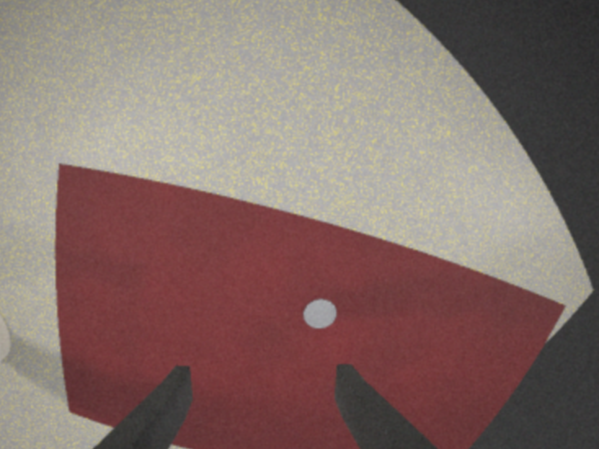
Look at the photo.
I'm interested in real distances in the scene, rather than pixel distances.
line length point [25, 33] to point [10, 10] = 33 millimeters
deeper of point [214, 322] and point [136, 128] = point [214, 322]
3D dist the coin @ [320, 314] to point [214, 322] = 85 millimeters
